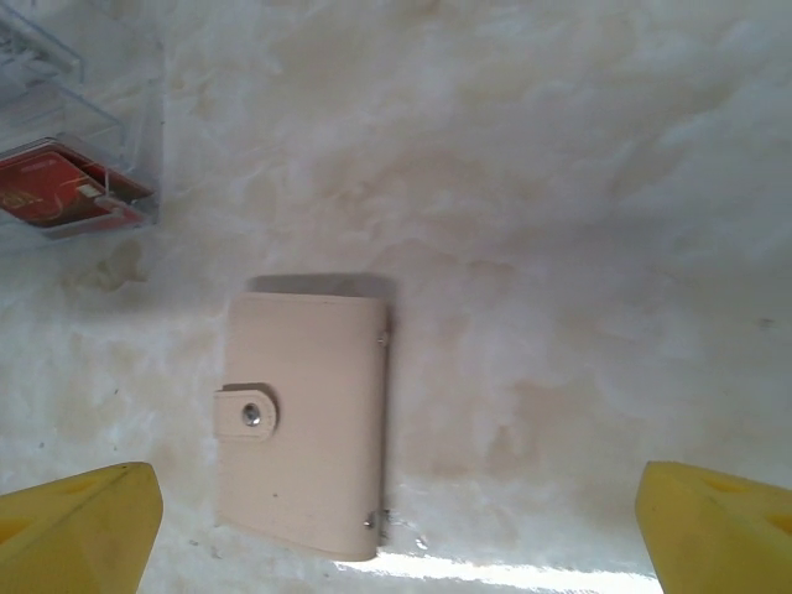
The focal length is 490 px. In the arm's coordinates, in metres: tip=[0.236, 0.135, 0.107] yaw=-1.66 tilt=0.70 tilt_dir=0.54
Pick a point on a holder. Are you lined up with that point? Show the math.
Holder: at (311, 422)
Where the gripper would land if lowered straight down: (514, 419)
Gap right in the image ≈ -0.080 m
Gap up in the image ≈ -0.004 m
Image right, in the arm's axes = (cos(yaw), sin(yaw)) = (cos(-1.66), sin(-1.66)) = (-0.089, -0.996)
Image up, in the arm's axes = (-sin(yaw), cos(yaw)) = (0.996, -0.089)
Move = gap right × image right + gap up × image up = -0.080 × (-0.089, -0.996) + (-0.004) × (0.996, -0.089) = (0.003, 0.080) m
Target = tip + move = (0.236, 0.135) + (0.003, 0.080) = (0.239, 0.215) m
Length of the move = √(0.003² + 0.080²) = 0.080 m
Lined up (within 0.02 m)? 0.080 ≥ 0.02, so no
